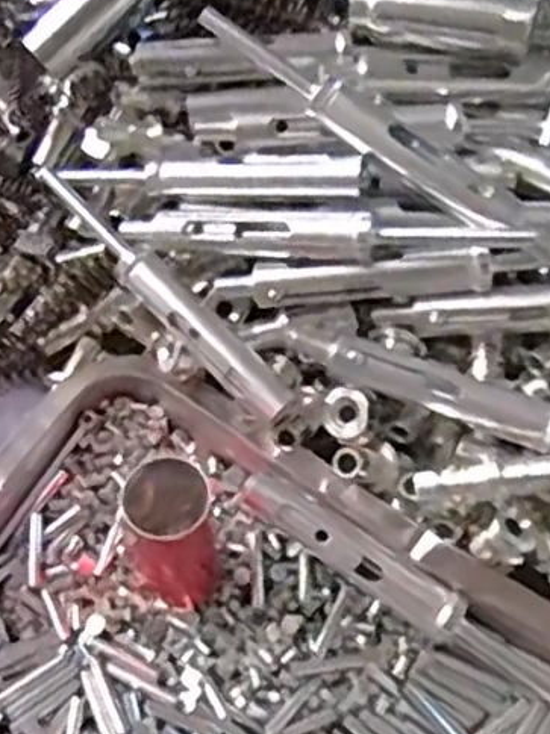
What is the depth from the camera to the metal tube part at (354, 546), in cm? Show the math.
Opposite edges: (245, 481), (456, 623)
Actual span parallel to the image plane ≈ 9.5 cm
Span in the image = sqrt((456 - 245)^2 + (623 - 481)^2) = 254 px
Focal length ≈ 910 px
Distance from the camera = focal length * actual span / span in the image = 910 * 9.5 / 254 = 34.0 cm
